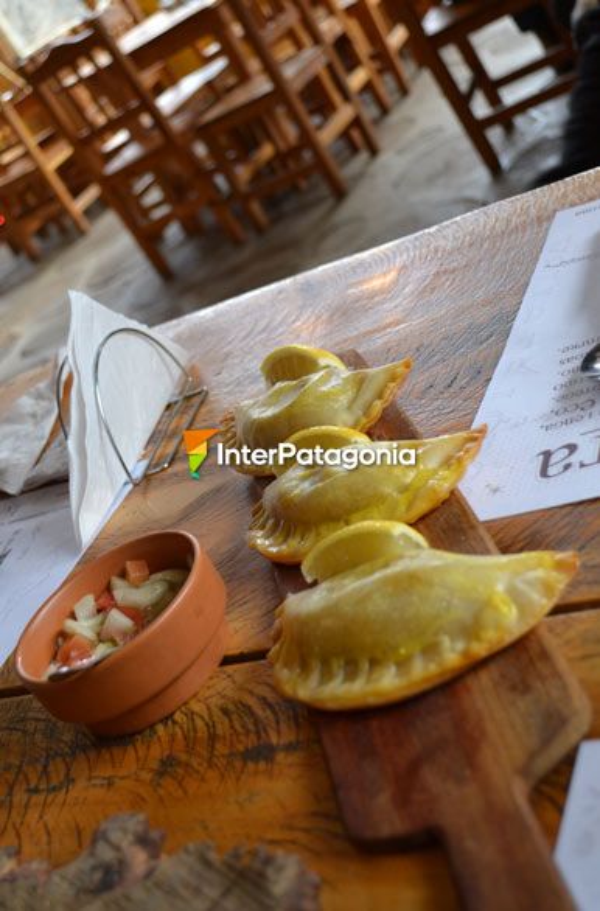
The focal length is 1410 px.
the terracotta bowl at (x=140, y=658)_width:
9.6 cm
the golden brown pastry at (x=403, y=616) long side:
12.7 cm
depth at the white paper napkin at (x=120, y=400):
86.3 cm
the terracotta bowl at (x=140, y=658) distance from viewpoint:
60.7 cm
